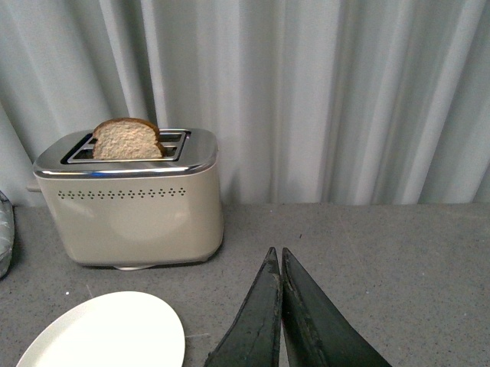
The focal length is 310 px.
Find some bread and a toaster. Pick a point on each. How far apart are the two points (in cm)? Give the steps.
Bread: pixel (126, 138), depth ≈ 42.7 cm
Toaster: pixel (126, 214), depth ≈ 42.0 cm
Offset in the image plane ≈ 10.7 cm
Depth offset = 42.7 - 42.0 = 0.7 cm
Total distance = √(offset in the image plane² + depth offset²) = √(10.7² + 0.7²) = 10.7 cm
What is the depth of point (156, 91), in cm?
54.3
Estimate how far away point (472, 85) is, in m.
0.537
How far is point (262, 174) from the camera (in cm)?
64.9
